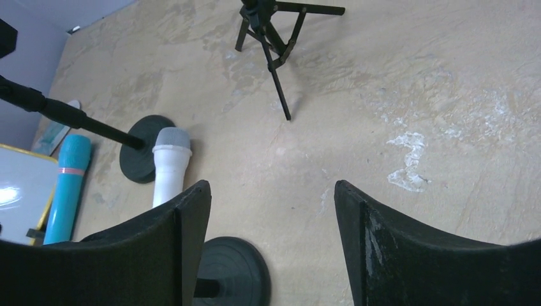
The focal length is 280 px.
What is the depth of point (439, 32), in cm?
28.7
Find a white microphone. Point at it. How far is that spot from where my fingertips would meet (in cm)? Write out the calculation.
Where the fingertips would meet: pixel (272, 186), depth ≈ 15.0 cm
White microphone: pixel (171, 150), depth ≈ 35.0 cm
Forward = object depth - fingertip depth = 35.0 - 15.0 = 20.0 cm
Right of the fingertips ≈ -13.0 cm
Down from the fingertips ≈ -2.5 cm
Total distance = √(forward² + right² + down²) = √(20.0² + (-13.0)² + (-2.5)²) = 24.0 cm
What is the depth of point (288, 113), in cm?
32.9
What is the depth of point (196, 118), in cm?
40.7
